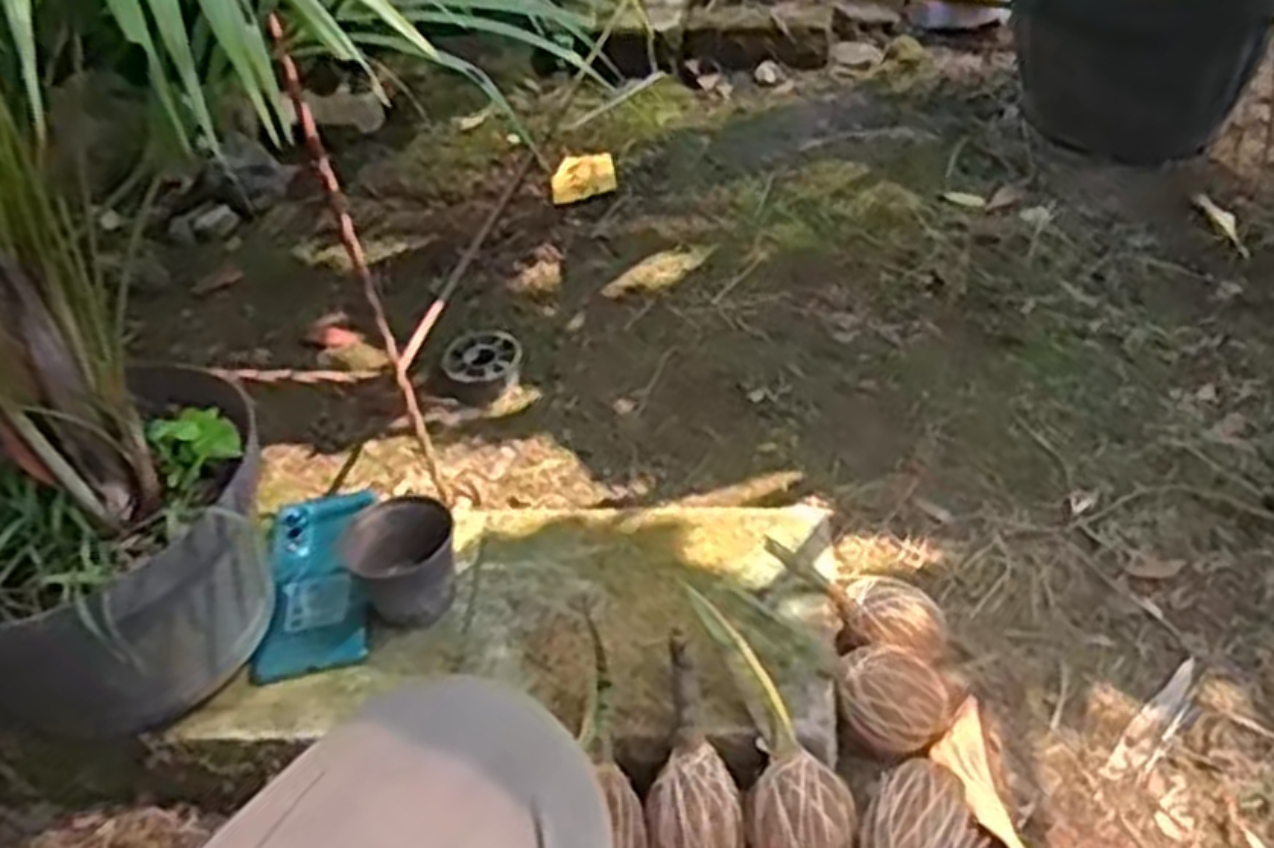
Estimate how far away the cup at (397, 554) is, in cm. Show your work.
Edge pixels: (399, 496), (399, 628)
Real span ≈ 9.1 cm
Span in pixels = 628 - 496 = 132 px
Focal length ≈ 1140 px
Distance = focal length × real span / span in pixels = 1140 × 9.1 / 132 = 78.6 cm
